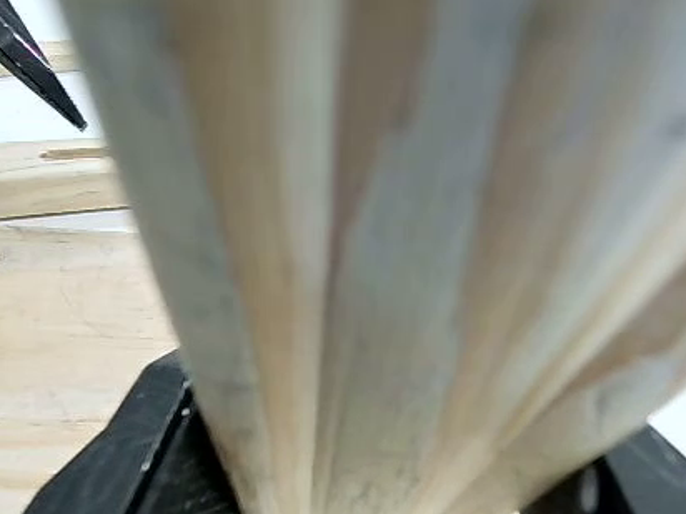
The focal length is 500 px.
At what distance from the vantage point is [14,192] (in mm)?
235

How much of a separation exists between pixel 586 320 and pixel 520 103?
2.4 centimetres

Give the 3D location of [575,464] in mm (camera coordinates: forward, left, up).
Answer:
(60, -29, -26)

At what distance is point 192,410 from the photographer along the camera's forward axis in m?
0.064

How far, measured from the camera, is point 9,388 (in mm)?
145

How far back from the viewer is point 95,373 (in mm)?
151

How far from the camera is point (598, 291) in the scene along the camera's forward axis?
4.9cm

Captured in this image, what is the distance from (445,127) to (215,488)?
54 millimetres

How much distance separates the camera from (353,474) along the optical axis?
2.45 inches

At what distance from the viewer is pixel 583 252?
46 millimetres

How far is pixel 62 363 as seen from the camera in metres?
0.154

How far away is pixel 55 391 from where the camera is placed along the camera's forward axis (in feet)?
0.474

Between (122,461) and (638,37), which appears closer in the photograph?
(638,37)

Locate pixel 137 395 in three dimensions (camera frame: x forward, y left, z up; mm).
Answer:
(67, 26, -18)

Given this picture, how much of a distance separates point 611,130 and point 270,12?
2.8 cm

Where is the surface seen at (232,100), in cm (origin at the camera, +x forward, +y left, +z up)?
(4.4, 0.9, 1.3)

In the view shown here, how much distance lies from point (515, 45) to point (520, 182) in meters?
0.011
